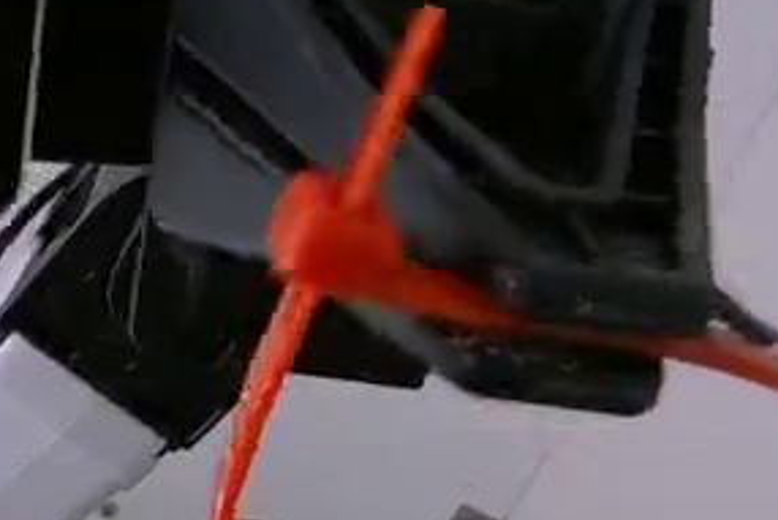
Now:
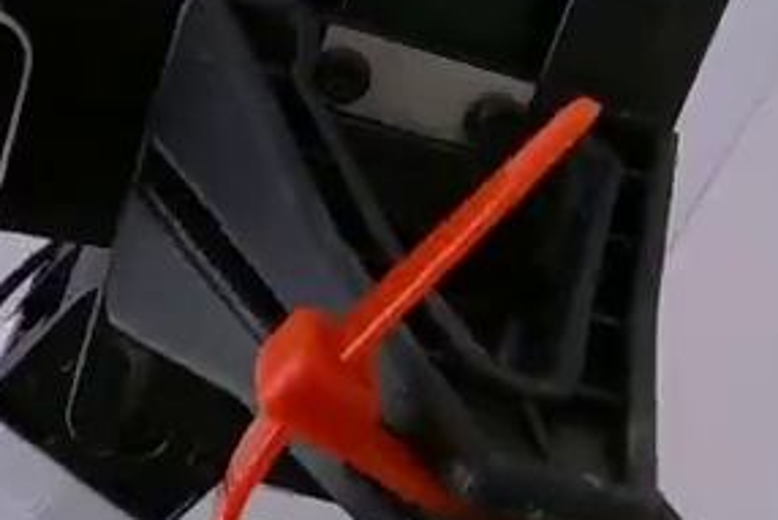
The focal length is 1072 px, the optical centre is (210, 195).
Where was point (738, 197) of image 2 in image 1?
out of view
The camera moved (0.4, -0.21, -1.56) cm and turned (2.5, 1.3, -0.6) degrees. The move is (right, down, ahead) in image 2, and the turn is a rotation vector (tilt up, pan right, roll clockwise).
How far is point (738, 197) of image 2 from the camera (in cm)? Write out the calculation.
Match in image 1: out of view, so can't triangulate
Depth by eye ~ 78.7 cm
